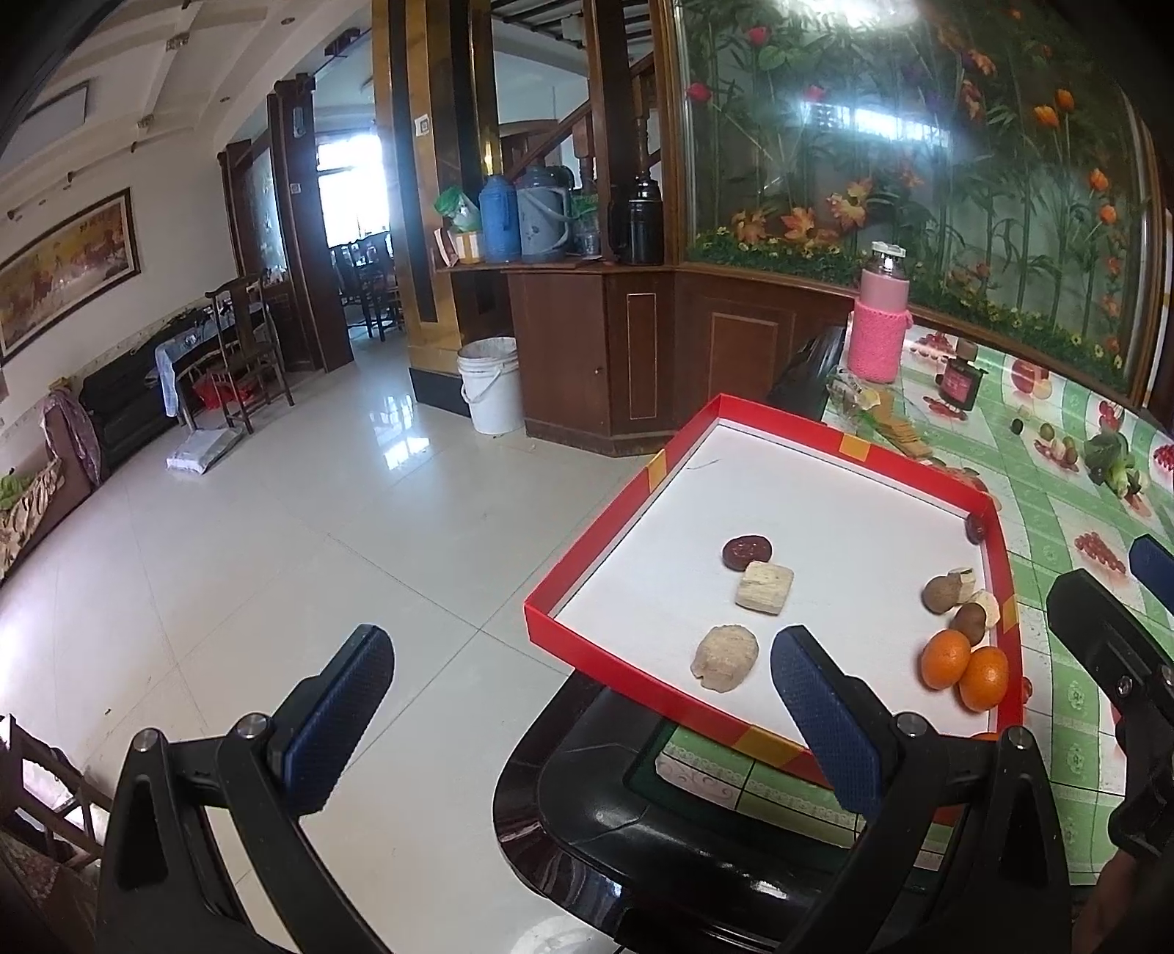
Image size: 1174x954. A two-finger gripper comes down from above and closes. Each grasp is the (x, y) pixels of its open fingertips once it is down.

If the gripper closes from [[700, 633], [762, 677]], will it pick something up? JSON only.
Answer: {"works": true}

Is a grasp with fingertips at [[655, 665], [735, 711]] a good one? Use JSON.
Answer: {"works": false, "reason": "slips"}

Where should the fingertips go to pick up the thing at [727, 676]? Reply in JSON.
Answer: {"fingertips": [[677, 644], [770, 682]]}

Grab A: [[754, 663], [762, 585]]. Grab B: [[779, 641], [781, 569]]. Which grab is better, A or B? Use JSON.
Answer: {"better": "B", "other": "blocked"}

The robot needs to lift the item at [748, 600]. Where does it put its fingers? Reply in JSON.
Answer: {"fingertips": [[717, 573], [805, 622]]}

